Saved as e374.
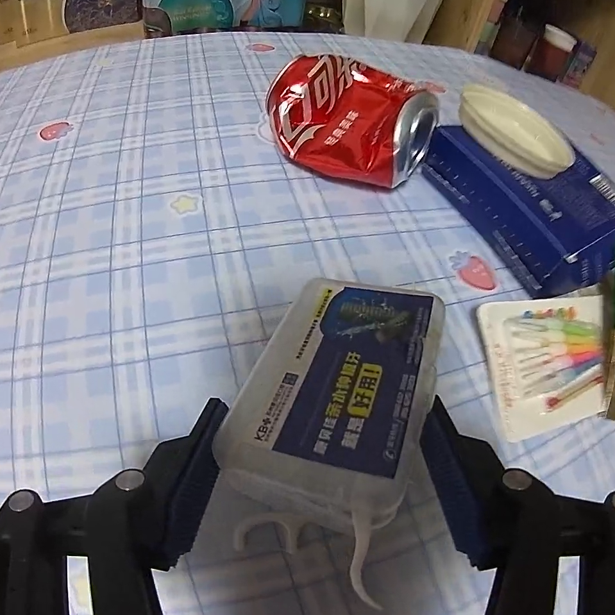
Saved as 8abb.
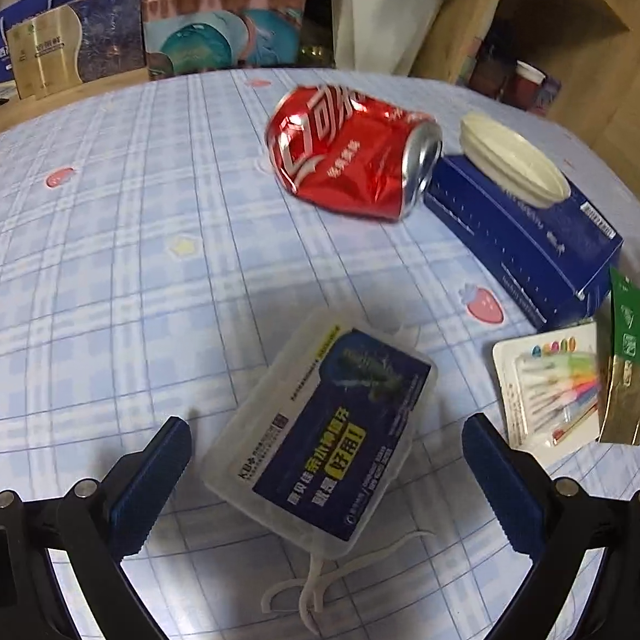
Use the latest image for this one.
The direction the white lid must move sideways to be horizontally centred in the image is left.
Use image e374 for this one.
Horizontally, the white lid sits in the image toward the right.
